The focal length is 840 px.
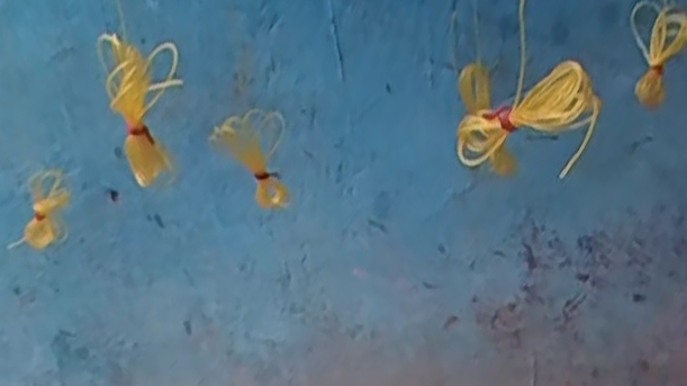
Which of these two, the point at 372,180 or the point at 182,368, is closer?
the point at 372,180

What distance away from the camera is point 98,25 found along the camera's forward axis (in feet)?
2.82

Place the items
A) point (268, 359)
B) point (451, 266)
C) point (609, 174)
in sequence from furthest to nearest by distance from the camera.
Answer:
point (268, 359) > point (451, 266) > point (609, 174)

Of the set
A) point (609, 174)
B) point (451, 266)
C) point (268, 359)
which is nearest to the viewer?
point (609, 174)

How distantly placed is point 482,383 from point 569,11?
41.2 cm

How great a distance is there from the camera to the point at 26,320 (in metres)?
1.01

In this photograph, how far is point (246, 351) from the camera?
977 millimetres

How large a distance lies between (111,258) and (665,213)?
0.60 metres

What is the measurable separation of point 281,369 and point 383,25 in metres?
0.41

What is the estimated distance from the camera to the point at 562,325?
89.4cm

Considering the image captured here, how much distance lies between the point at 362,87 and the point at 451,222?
0.17 meters

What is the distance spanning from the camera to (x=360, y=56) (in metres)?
0.83

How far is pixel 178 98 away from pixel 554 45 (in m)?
0.38

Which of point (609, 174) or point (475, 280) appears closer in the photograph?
point (609, 174)

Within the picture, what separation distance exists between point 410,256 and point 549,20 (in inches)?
10.97

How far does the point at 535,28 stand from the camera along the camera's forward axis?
80.8cm

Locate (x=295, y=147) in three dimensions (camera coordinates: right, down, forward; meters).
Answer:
(-0.049, -0.046, 0.865)

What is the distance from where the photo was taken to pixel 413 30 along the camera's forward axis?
80.7 centimetres

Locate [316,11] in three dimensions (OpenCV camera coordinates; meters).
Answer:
(-0.026, -0.175, 0.817)

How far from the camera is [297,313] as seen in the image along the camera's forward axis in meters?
0.95

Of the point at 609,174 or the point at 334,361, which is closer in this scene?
the point at 609,174

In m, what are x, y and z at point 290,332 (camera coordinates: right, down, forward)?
(-0.060, 0.158, 0.957)

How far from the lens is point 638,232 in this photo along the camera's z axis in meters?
0.85
